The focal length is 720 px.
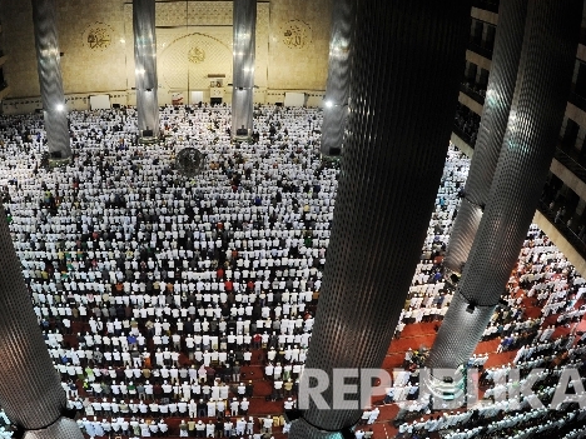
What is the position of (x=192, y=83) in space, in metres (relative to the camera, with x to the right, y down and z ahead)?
(-6.96, -9.42, 48.98)

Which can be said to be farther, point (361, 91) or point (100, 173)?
point (100, 173)

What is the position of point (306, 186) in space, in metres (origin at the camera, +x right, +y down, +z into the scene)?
(0.61, -1.59, 35.08)

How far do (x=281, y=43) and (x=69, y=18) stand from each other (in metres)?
14.0

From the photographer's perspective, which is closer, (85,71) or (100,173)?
(100,173)

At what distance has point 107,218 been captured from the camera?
31.4 metres

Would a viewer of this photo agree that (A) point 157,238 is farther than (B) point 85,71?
No

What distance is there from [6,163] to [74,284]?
13700 mm

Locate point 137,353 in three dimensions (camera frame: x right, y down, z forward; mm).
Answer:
(-5247, 4512, 23830)

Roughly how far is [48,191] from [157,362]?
14065 millimetres

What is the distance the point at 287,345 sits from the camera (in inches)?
962

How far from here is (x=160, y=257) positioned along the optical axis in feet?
93.3

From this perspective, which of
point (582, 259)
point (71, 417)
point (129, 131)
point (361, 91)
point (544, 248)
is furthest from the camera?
point (129, 131)

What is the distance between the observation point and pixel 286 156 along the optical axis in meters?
39.9

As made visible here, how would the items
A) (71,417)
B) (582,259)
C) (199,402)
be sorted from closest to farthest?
(71,417) → (199,402) → (582,259)

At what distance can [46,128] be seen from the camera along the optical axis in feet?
124

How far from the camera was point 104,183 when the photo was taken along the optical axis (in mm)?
35053

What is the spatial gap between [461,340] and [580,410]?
3.93 metres

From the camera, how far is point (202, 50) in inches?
1897

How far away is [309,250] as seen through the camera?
96.3 ft

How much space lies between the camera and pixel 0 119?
43855 mm

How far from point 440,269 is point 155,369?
13.3 m

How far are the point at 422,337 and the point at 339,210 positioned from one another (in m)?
13.1
